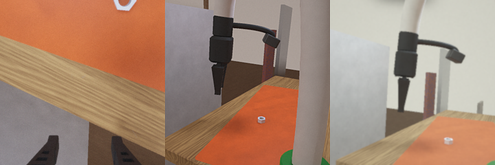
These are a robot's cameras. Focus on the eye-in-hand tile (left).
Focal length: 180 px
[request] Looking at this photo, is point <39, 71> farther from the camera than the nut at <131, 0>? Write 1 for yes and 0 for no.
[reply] 1
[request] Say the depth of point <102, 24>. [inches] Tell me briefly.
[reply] About 7.6 in.
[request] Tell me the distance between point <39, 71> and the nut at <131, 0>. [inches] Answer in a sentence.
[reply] It's about 5.0 in.
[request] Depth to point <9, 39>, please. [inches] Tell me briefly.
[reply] Looks like 8.2 in.
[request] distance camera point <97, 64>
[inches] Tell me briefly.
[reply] Somewhere near 8.4 in.
